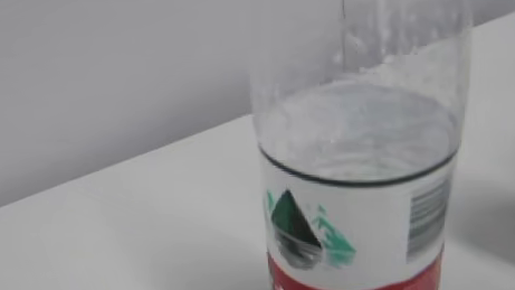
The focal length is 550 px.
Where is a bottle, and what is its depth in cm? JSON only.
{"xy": [362, 57], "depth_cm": 48.3}
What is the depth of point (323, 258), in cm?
16.0
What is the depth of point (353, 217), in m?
0.150
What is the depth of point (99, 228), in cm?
34.8
